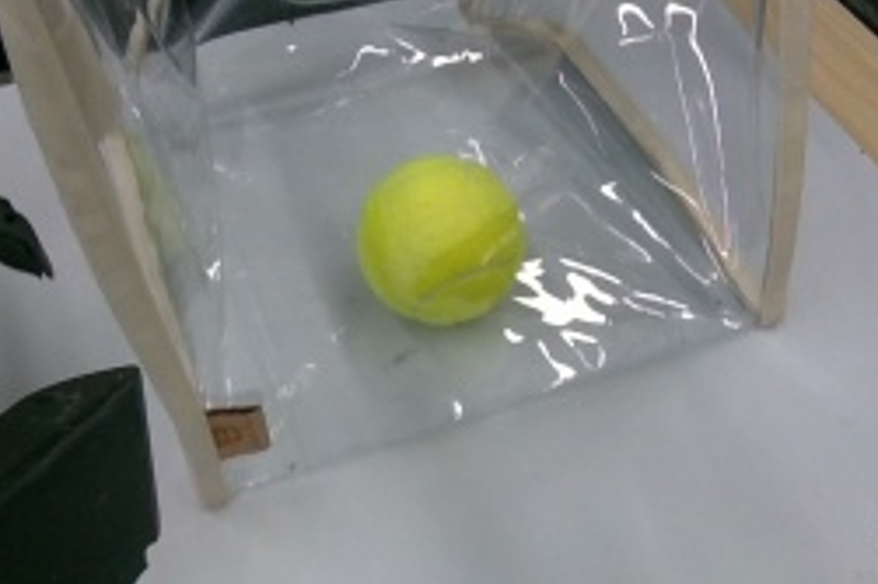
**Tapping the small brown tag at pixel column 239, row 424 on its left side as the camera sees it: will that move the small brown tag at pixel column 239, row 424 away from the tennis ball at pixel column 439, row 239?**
No

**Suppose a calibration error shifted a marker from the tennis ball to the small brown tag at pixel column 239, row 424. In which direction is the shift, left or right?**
Left

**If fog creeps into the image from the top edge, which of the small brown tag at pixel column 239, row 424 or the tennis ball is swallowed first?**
The tennis ball

